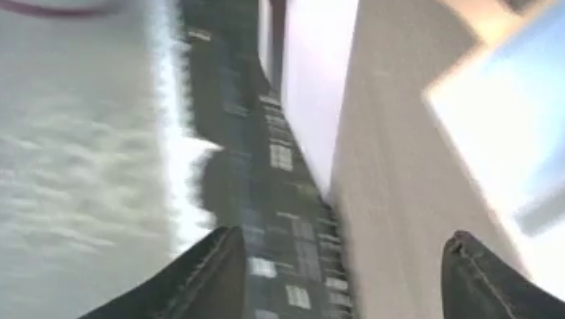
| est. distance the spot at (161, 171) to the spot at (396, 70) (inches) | 8 |
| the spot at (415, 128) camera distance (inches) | 15 |
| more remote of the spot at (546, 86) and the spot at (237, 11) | spot at (237, 11) |
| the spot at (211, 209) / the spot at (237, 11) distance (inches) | 5 |
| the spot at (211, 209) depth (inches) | 18 |
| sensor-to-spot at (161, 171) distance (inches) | 20 |
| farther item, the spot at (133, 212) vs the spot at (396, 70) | spot at (133, 212) |
